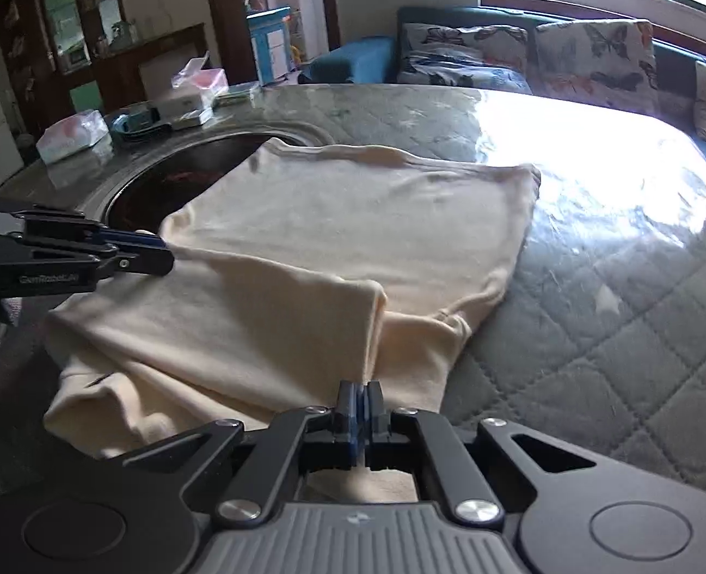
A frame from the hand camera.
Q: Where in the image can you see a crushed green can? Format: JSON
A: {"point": null}
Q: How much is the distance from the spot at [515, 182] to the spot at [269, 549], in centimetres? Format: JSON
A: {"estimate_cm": 33.9}
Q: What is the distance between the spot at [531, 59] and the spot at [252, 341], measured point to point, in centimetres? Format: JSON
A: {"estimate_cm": 192.0}
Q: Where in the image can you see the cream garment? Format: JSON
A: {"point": [357, 222]}
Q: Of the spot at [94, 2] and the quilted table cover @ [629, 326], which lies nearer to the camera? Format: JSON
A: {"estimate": "quilted table cover @ [629, 326]"}
